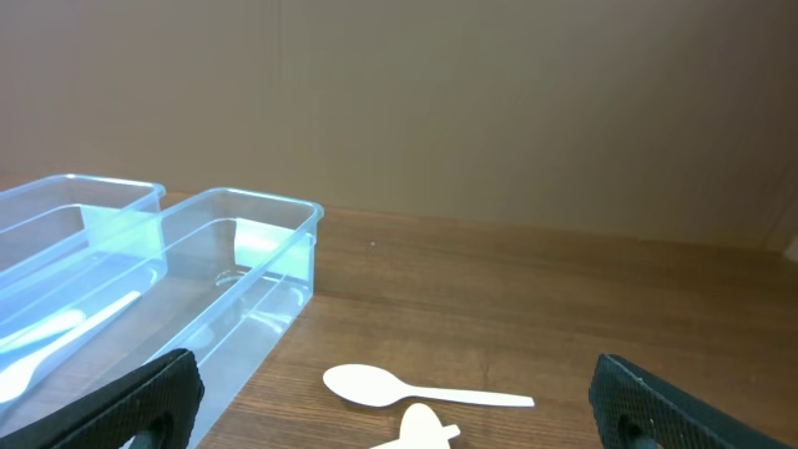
How far away along the pointing direction is the translucent white handle at (x=483, y=398) from the gripper fingertips?
about 163mm
Please find the distance between the white spoon at (x=364, y=384) and the gripper's fingertips.
about 235mm
Where does the translucent white handle at (x=483, y=398) lie vertically with respect to the gripper's line of approach, according to the wrist camera?
down 190mm
